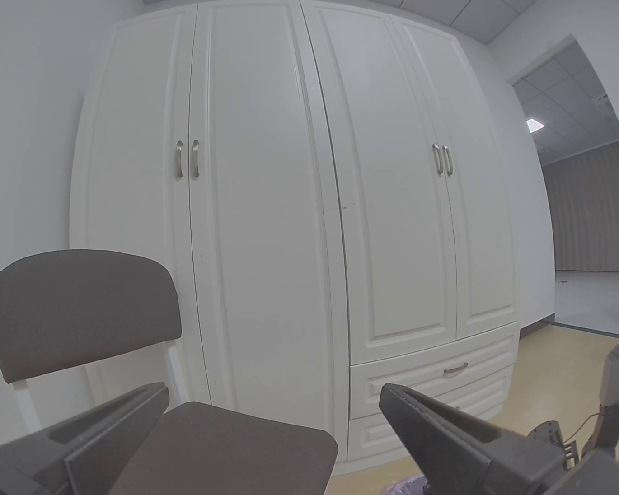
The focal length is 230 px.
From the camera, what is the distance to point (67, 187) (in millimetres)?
519

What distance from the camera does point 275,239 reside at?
1.968 feet

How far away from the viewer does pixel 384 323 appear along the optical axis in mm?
650

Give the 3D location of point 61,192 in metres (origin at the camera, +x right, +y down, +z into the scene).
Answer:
(-0.794, -0.212, 0.504)

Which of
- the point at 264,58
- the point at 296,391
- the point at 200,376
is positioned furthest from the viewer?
the point at 264,58

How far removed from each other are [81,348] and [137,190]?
1.452 feet

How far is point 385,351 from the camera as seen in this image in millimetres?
643

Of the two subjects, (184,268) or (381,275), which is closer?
(184,268)

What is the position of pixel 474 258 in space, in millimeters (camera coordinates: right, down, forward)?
(578, 24, 744)

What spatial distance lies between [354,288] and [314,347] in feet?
0.637

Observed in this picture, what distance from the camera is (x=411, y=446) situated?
6.2 centimetres

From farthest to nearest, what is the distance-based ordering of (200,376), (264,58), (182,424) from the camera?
(264,58) → (200,376) → (182,424)

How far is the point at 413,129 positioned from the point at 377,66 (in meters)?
0.266

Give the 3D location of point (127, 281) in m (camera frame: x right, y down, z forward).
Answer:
(-0.357, 0.060, 0.373)

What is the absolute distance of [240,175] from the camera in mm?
594

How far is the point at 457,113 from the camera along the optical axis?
2.583ft

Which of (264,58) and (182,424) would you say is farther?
(264,58)

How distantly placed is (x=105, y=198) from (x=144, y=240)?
0.186 meters

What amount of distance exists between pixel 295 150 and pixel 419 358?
72.0 centimetres

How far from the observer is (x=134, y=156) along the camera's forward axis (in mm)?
535

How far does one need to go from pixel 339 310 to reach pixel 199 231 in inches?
16.72

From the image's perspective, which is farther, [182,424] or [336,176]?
[336,176]

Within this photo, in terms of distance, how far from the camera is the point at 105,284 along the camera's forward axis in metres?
0.326
